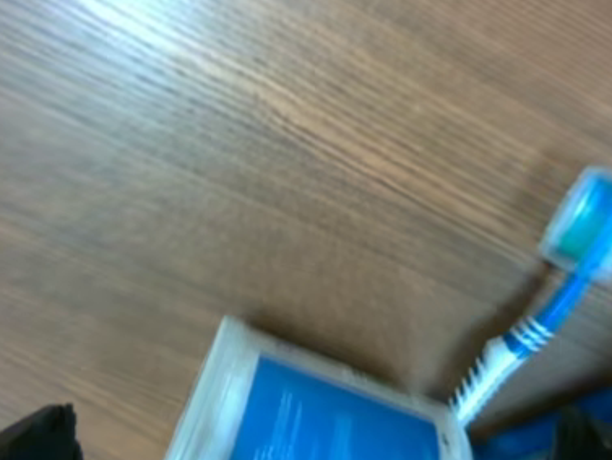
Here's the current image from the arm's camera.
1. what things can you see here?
a toothbrush, a blue and white box-like object, part of another blue object, a wooden surface and dark gripper tips
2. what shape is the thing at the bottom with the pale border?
it looks like a rectangle with rounded corners.
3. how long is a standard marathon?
about 42.2 km
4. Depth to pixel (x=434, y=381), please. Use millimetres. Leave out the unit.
204
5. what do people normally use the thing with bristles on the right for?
it's normally used for cleaning teeth.
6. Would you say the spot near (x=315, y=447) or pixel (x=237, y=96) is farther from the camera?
pixel (x=237, y=96)
